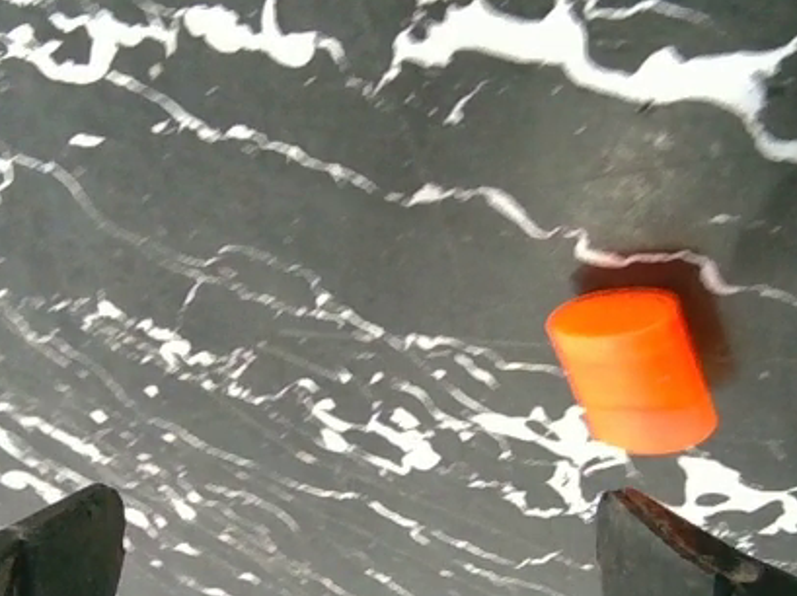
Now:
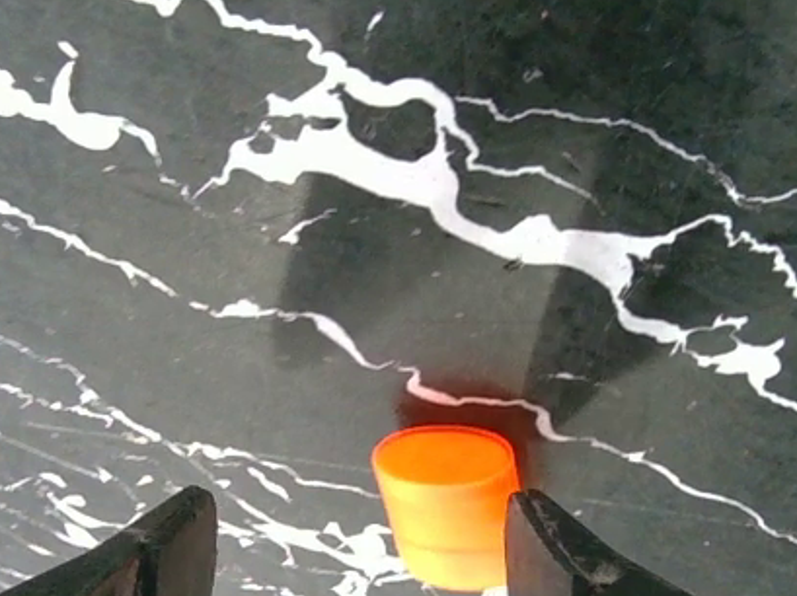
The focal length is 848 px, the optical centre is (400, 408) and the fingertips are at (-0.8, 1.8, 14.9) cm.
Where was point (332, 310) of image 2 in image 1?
[500, 183]
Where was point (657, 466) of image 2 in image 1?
out of view
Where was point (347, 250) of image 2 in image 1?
[502, 120]
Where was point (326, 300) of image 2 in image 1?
[493, 174]
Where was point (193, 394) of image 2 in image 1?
[401, 285]
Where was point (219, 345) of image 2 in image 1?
[415, 233]
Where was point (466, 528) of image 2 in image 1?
[639, 384]
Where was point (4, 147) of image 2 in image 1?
[236, 78]
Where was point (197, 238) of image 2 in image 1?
[383, 132]
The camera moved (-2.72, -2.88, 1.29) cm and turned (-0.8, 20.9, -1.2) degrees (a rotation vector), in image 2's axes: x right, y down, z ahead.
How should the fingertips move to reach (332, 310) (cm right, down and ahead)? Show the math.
Same point in image 1: (500, 183)
Lens distortion: small
With the camera's turn undone = (500, 183) rotated by (0.8, -20.9, 1.2) degrees = (191, 164)
Disparity in y = 164 − 310 = -146 px
Pixels from centre = 164 − 408 = -244 px
Depth = (focal length × move down − pixels from centre × move ahead) ÷ disparity = (848 × (-2.88) − (-244) × 1.29) ÷ (-146) = (-2442.24 − (-314.76)) ÷ (-146) = -2127.48 ÷ (-146) = 14.6 cm
Right of the camera = (x − centre x) × depth ÷ focal length = (332 − 400) × 14.6 ÷ 848 = -1.2 cm
Down from the camera = (y − centre y) × depth ÷ focal length = (310 − 408) × 14.6 ÷ 848 = -1.7 cm
Offset = (right, down, depth) − fingertips = (-1.2, -1.7, 14.6) − (-0.8, 1.8, 14.9) = (-0.4, -3.5, -0.3) cm
Would closing now pinch that exact spot? no
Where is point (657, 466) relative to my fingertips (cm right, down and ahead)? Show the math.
Same point in image 1: out of view, so can't triangulate
Depth ≈ 15.2 cm
Right of the camera = (x − centre x) × depth ÷ focal length = (657 − 400) × 15.2 ÷ 848 = 4.6 cm
Down from the camera = (y − centre y) × depth ÷ focal length = (466 − 408) × 15.2 ÷ 848 = 1.0 cm
Offset = (right, down, depth) − fingertips = (4.6, 1.0, 15.2) − (-0.8, 1.8, 14.9) = (5.4, -0.8, 0.3) cm
Would closing now pinch that exact spot? no
